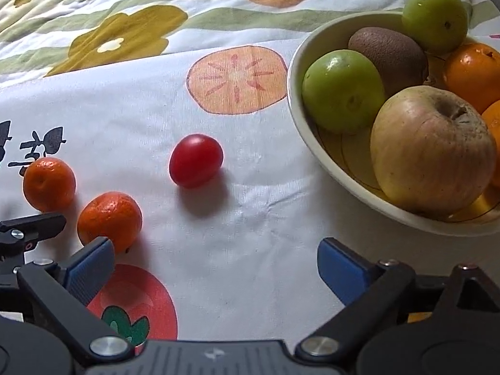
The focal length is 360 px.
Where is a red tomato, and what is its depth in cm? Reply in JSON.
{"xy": [196, 160], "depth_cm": 21.5}
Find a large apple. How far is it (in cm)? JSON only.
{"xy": [432, 150], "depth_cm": 14.3}
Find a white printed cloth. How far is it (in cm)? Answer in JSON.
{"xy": [247, 208], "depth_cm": 21.3}
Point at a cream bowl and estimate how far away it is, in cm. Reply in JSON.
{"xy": [324, 155], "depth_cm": 18.5}
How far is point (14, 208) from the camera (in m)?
0.237
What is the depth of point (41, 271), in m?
0.083
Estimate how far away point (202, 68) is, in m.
0.295
